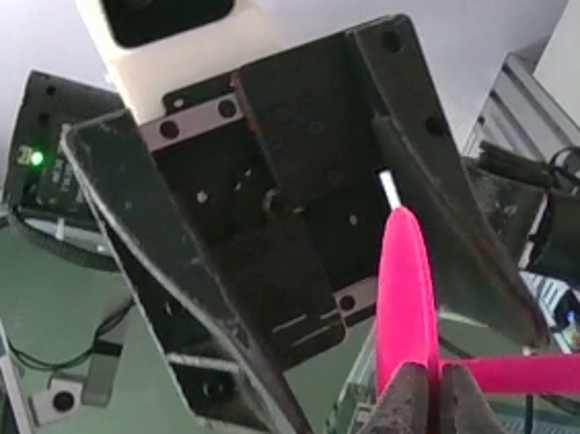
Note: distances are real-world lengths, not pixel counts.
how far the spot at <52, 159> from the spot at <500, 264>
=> Around 7 inches.
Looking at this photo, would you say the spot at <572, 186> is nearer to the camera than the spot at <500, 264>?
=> Nope.
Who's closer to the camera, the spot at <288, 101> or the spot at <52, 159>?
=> The spot at <288, 101>.
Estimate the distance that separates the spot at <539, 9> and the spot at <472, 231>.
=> Around 25 inches.
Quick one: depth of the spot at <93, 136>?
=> Around 10 inches.
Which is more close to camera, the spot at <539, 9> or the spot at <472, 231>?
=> The spot at <472, 231>.
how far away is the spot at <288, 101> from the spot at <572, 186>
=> Around 15 inches.
